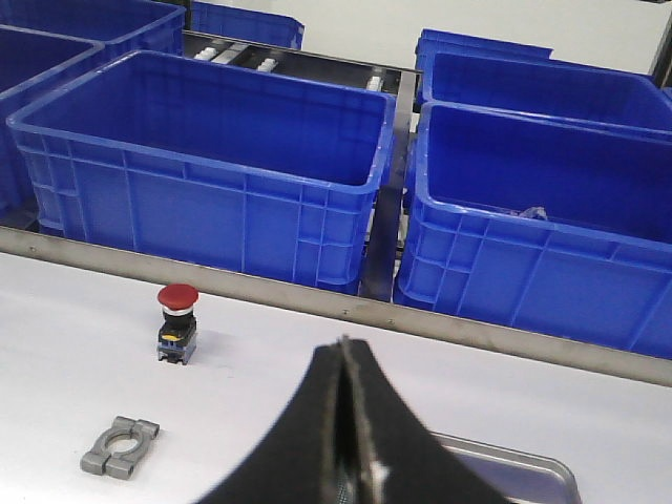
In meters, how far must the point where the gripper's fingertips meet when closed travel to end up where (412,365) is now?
0.48

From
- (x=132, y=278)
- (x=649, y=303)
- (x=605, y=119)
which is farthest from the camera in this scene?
(x=605, y=119)

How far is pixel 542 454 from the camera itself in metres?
0.49

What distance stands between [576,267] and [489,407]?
0.573 feet

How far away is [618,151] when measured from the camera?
30.31 inches

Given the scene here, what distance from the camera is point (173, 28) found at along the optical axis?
3.362 feet

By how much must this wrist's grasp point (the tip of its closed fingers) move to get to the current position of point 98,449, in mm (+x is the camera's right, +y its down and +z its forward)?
(-191, 136, 301)

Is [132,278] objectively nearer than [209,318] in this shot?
No

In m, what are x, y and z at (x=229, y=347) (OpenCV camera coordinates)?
(-0.112, 0.116, 0.562)

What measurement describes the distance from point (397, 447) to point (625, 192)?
857mm

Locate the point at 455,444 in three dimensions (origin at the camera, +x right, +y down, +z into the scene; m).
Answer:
(0.112, 0.188, 0.477)

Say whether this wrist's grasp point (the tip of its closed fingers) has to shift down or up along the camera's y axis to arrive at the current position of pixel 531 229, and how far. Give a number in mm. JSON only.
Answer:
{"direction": "up", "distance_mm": 43}

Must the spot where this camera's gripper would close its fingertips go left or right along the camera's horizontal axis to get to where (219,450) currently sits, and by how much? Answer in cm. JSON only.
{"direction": "left", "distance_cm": 9.9}

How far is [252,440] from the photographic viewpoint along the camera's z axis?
45.8 centimetres

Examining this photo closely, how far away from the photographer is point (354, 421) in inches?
3.39

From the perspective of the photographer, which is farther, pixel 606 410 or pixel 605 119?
pixel 605 119

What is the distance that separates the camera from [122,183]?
596mm

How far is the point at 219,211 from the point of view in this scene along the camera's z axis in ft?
1.95

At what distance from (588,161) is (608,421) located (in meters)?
0.41

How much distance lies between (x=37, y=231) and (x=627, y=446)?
0.72m

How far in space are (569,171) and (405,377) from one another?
454 mm

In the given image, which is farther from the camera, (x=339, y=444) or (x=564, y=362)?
(x=564, y=362)

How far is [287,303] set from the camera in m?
0.64

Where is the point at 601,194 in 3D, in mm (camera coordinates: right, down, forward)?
(418, -70, 812)

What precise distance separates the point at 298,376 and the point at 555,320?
30.2 centimetres

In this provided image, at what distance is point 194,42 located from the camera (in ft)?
4.65

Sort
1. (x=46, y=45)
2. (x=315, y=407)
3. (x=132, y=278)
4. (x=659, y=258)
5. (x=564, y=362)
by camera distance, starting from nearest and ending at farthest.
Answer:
(x=315, y=407) < (x=659, y=258) < (x=564, y=362) < (x=132, y=278) < (x=46, y=45)
